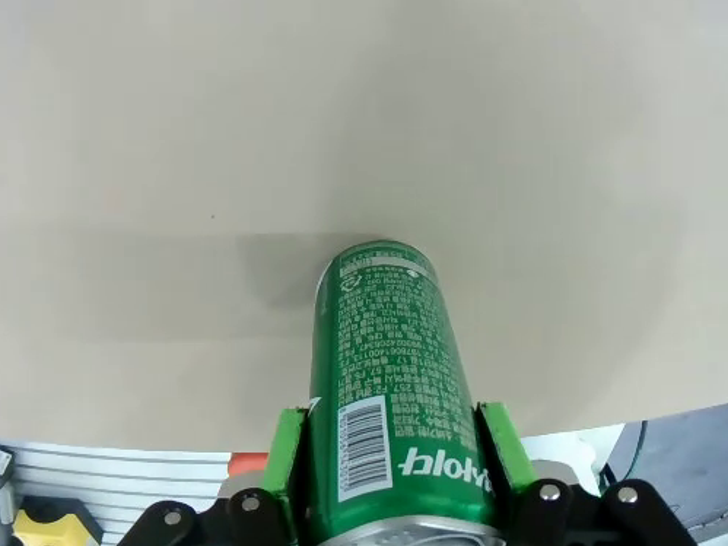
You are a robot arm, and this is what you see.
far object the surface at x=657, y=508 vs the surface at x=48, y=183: the surface at x=48, y=183
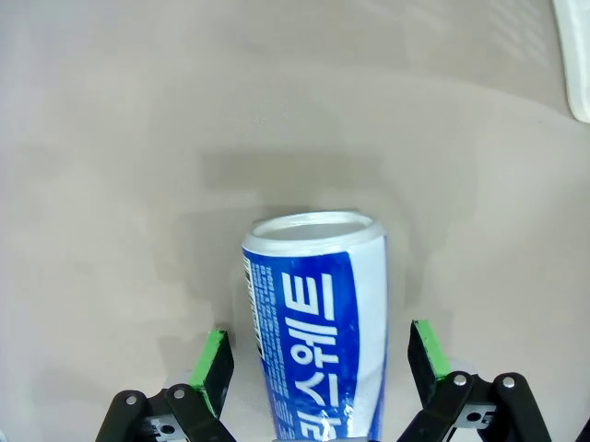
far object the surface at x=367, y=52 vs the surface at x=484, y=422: the surface at x=367, y=52
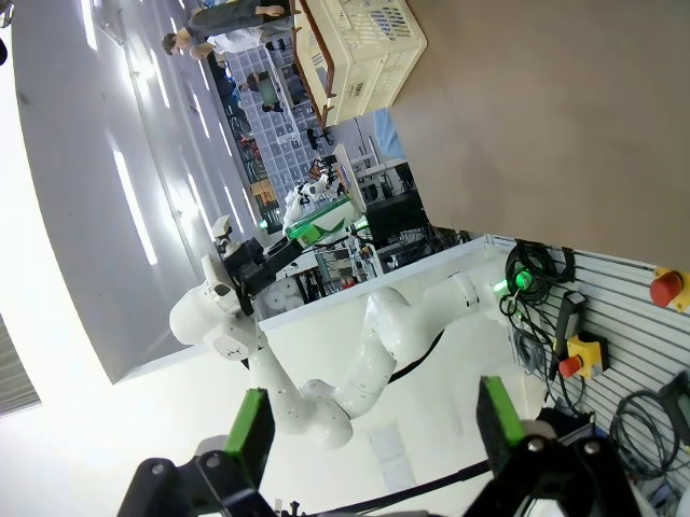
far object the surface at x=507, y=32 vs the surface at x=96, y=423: the surface at x=96, y=423
